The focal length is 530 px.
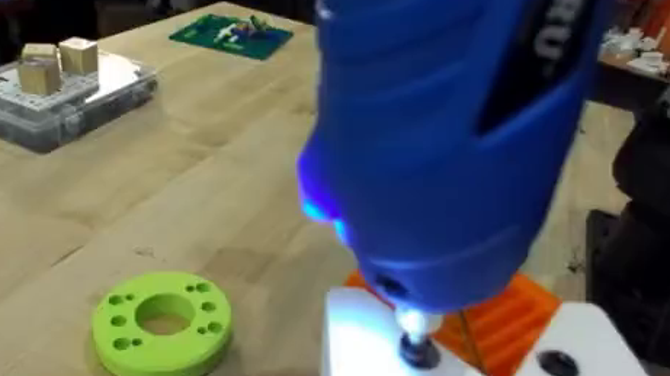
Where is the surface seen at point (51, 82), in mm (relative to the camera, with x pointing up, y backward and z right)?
(111, -545, -297)

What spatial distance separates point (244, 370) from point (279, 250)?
5.10 inches

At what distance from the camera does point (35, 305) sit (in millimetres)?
352

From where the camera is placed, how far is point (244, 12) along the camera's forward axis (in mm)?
1039

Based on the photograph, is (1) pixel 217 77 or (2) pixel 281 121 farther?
(1) pixel 217 77

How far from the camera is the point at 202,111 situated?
2.133 feet

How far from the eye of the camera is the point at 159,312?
1.173 ft

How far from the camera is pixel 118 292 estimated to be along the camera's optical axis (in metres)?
0.348

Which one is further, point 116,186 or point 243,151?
point 243,151

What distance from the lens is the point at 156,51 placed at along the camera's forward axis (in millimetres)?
788

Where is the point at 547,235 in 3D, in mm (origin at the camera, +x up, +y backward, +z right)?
(-48, -539, 210)

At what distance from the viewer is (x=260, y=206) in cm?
49.7

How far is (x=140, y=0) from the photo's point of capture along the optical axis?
7.381ft

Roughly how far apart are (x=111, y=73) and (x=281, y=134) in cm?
21.5

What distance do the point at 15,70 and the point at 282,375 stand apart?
1.548 ft

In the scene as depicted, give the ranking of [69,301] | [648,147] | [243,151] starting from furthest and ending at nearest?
[243,151]
[648,147]
[69,301]

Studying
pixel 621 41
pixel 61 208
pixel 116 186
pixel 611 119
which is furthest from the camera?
pixel 621 41

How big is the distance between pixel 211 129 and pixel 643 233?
17.18 inches

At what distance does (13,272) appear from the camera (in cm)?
37.4

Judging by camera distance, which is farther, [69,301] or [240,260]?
[240,260]

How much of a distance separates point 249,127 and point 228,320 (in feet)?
1.082

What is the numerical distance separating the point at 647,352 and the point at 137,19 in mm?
2060

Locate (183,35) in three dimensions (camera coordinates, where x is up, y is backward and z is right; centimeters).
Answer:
(24.8, -86.6, -24.7)
